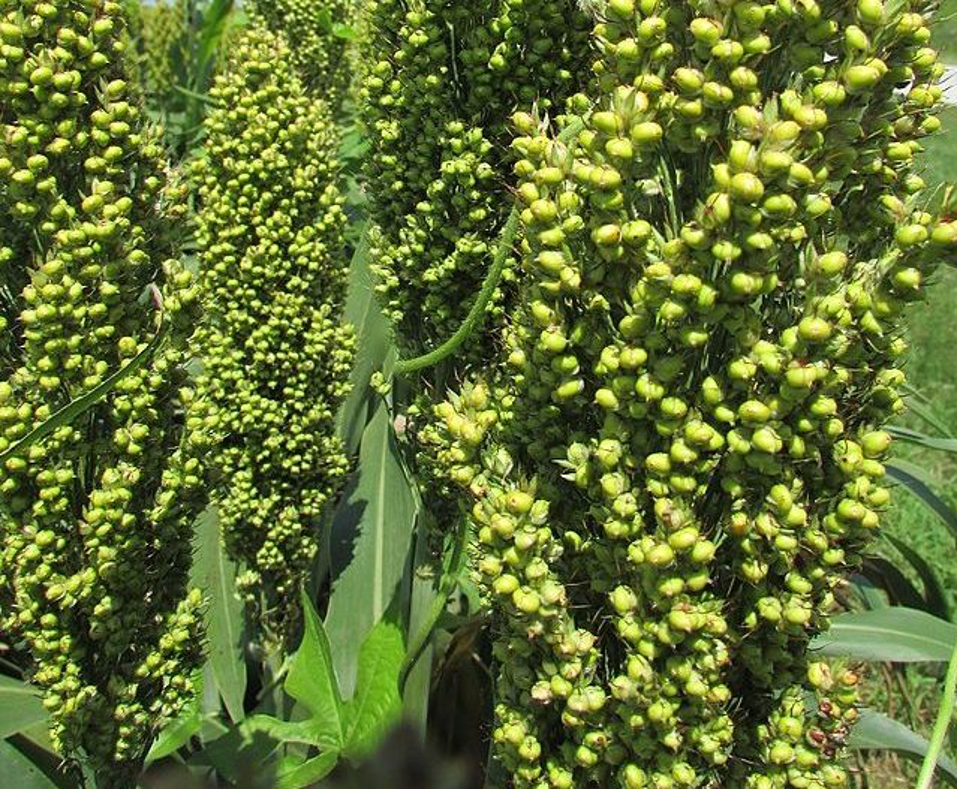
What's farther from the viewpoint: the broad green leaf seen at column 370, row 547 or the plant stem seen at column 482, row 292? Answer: The broad green leaf.
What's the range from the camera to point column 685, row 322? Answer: 376 mm.
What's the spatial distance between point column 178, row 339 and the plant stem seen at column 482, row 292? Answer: 106 mm.
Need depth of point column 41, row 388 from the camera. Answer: 436 mm.
